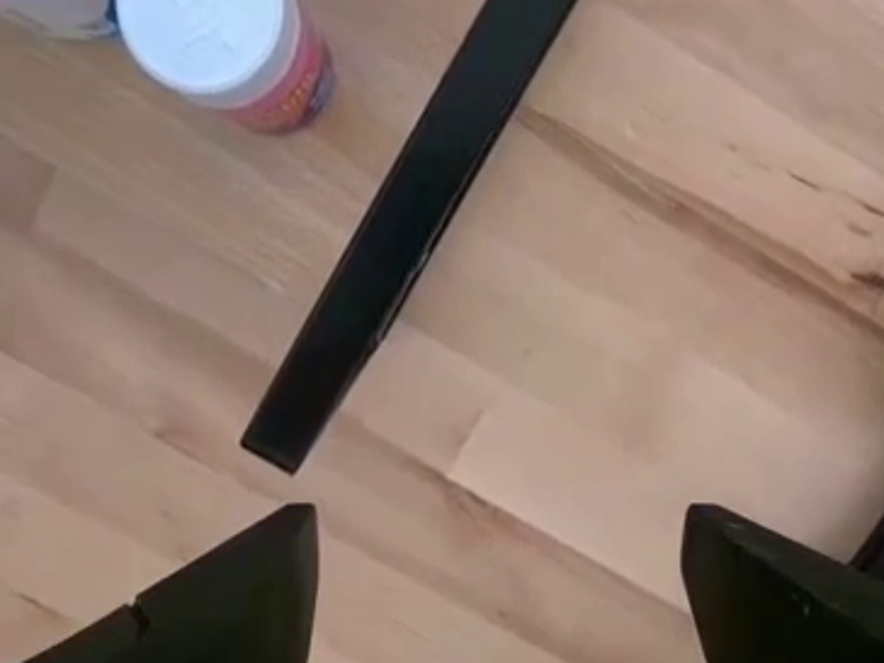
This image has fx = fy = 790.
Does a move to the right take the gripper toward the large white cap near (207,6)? Nope
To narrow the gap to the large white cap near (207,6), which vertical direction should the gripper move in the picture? up
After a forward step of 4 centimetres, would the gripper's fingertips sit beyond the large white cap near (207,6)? Nope
